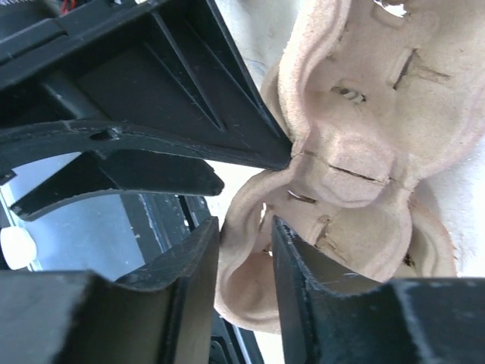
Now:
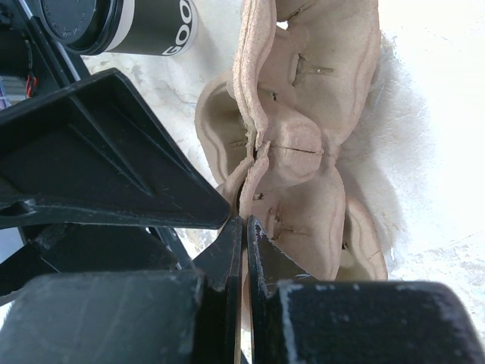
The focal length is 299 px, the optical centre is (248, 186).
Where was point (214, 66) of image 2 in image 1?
[290, 20]
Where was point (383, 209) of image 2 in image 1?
[461, 229]
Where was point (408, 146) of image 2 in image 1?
out of view
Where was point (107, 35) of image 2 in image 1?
out of view
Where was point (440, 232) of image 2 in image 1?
out of view
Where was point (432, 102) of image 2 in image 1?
out of view
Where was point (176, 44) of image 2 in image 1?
out of view
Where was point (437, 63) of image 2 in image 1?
out of view
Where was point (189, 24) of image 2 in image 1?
out of view
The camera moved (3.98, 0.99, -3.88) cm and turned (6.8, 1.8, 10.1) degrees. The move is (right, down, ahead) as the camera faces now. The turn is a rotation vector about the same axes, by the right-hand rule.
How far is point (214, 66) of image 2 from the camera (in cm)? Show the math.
In image 1: (290, 20)
Lens distortion: small
Without the rotation = (290, 20) rotated by (-6.8, -1.8, -10.1) degrees = (253, 60)
Disparity in x = 253 − 214 = 39 px
Pixels from centre = 253 − 248 = 5 px
Depth = (focal length × move right − pixels from centre × move ahead) / disparity = (299 × 3.98 − 5 × (-3.88)) / 39 = (1190.02 − (-19.4)) / 39 = 1209.42 / 39 = 31.0 cm
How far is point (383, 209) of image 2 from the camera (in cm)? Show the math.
In image 1: (461, 229)
Lens distortion: small
Without the rotation = (461, 229) rotated by (-6.8, -1.8, -10.1) degrees = (458, 227)
Disparity in x = 458 − 383 = 75 px
Pixels from centre = 458 − 248 = 210 px
Depth = (focal length × move right − pixels from centre × move ahead) / disparity = (299 × 3.98 − 210 × (-3.88)) / 75 = (1190.02 − (-814.8)) / 75 = 2004.82 / 75 = 26.7 cm
